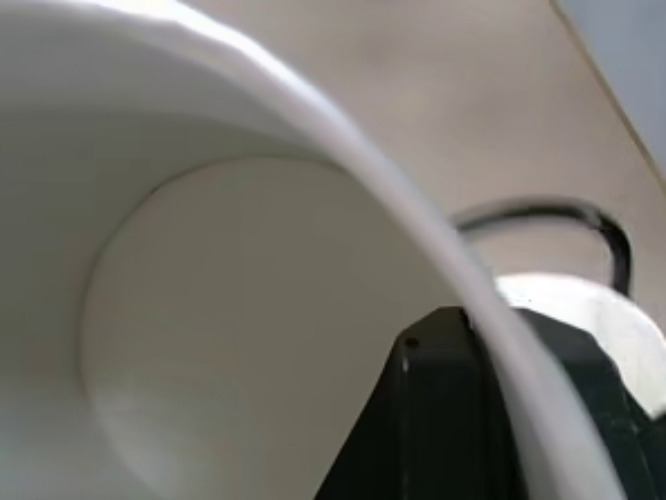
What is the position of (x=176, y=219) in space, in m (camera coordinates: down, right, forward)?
(-0.004, -0.021, 0.120)

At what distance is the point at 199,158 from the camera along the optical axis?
112 millimetres

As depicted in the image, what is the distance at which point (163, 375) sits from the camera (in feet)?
0.43

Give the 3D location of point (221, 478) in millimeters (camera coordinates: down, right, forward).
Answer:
(34, -16, 132)

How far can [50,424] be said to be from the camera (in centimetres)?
13.2

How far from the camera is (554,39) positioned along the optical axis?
0.51m

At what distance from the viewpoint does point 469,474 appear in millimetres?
64

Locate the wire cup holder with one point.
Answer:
[619,257]

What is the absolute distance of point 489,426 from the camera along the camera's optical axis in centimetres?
6.9

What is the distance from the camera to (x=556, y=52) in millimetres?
501

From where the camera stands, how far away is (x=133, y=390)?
5.28 inches
